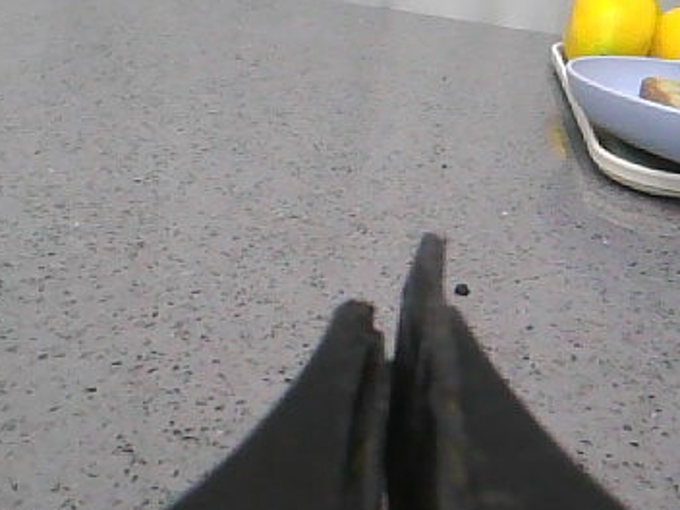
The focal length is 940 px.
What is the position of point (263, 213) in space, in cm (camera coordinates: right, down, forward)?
(-3.1, -1.7, 38.7)

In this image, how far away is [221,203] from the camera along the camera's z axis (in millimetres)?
393

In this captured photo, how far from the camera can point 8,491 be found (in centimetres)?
23.8

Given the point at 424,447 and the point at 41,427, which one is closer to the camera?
the point at 424,447

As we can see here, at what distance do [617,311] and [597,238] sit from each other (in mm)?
64

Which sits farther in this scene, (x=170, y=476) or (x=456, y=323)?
(x=170, y=476)

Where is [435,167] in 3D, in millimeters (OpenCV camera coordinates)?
(46, -42, 455)

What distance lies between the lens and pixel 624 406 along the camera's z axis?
0.29 metres

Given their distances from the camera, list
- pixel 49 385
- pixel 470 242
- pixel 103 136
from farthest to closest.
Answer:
pixel 103 136 > pixel 470 242 > pixel 49 385

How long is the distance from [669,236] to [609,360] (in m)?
0.12

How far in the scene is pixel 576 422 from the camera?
283 mm

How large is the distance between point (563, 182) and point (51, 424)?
0.915ft

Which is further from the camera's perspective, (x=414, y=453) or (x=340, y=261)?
(x=340, y=261)

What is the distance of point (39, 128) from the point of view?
1.454 ft

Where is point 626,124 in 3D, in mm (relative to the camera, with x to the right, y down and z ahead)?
(135, -61, 436)

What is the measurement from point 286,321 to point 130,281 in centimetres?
5.6

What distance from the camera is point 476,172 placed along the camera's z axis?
0.46 meters

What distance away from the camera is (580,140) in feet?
1.71

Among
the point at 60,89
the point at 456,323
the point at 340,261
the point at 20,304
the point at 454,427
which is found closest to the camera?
the point at 454,427

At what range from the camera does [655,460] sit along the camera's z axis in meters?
0.27

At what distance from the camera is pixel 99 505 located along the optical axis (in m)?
0.24

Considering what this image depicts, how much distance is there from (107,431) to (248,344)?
0.06 m

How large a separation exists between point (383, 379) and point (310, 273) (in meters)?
0.23
